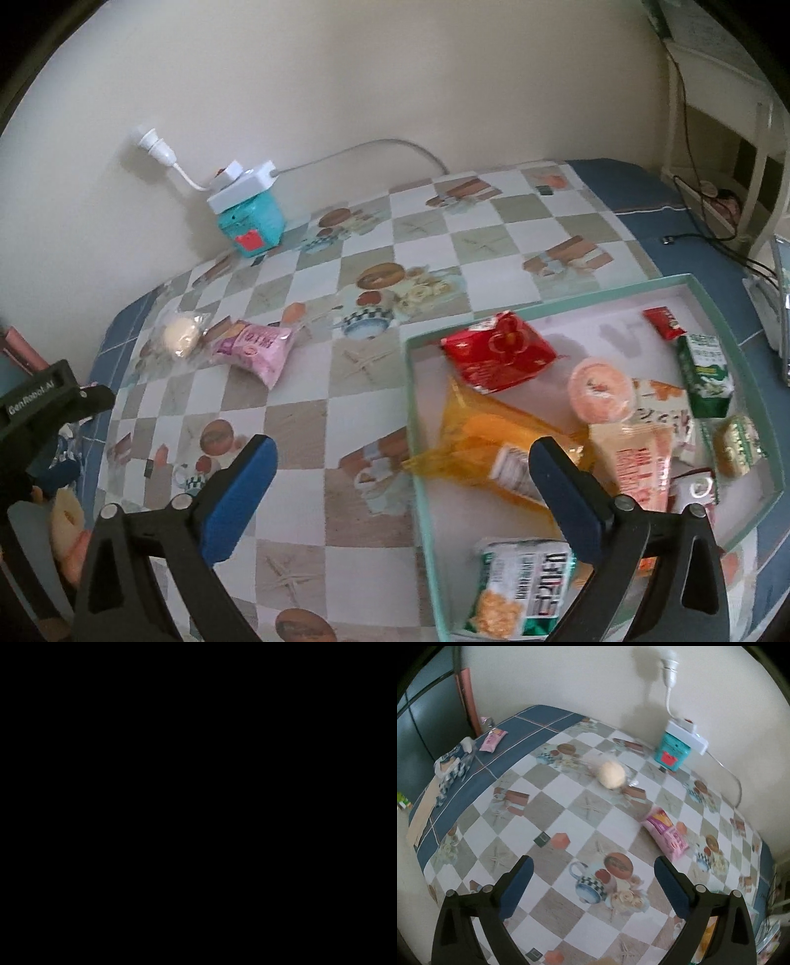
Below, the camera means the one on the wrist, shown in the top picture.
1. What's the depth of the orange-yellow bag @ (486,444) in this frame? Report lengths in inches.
5.9
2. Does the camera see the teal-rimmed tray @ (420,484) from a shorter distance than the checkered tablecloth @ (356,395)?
Yes.
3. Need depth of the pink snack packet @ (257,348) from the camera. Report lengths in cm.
26.3
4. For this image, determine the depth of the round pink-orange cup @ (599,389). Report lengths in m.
0.157
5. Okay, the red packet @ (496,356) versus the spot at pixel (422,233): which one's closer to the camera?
red packet @ (496,356)
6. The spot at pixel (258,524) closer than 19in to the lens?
Yes.
